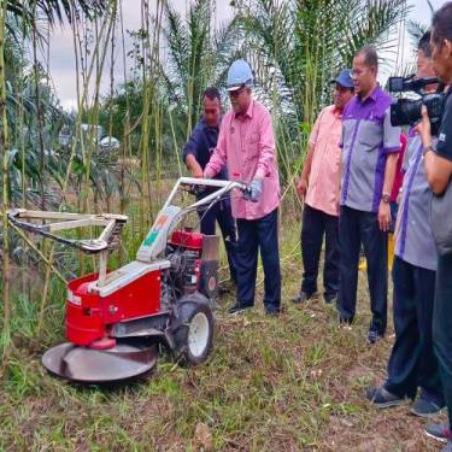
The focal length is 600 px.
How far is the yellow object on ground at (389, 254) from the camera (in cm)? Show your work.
Edge pixels: (387, 232), (387, 270)
Real size ~ 27.3 cm
Apparent size = 270 - 232 = 38 px
Depth = focal length * real size / apparent size = 600 * 27.3 / 38 = 431.1 cm
